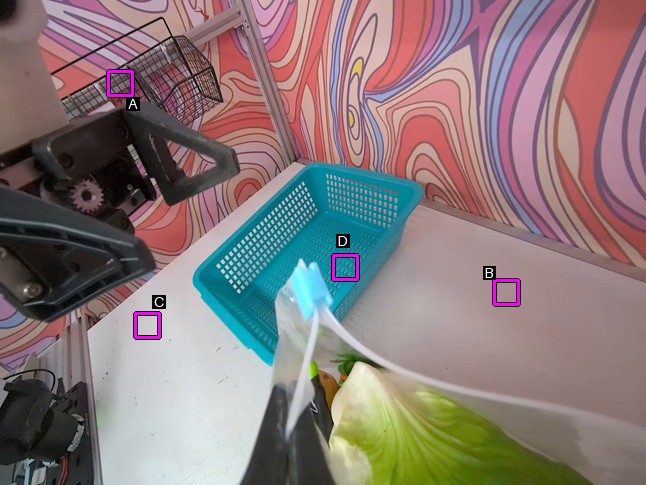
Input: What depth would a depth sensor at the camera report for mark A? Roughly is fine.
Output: About 51 centimeters from the camera.
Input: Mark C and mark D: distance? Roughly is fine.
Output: That's roughly 44 centimeters.
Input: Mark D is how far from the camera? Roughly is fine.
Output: Estimated at 52 centimeters.
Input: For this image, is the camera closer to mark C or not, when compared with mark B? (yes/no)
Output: no
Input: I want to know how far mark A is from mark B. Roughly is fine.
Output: roughly 78 centimeters
